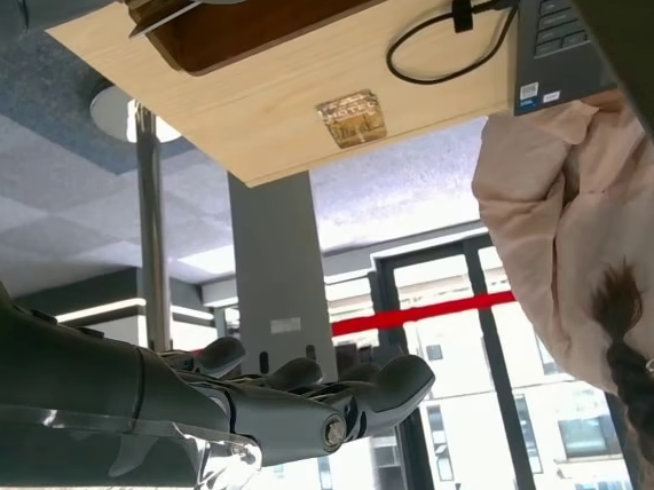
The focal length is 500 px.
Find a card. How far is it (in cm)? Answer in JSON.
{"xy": [352, 119], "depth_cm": 50.8}
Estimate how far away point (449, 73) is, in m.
0.461
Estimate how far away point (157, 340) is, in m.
1.350
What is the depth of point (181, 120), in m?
0.475
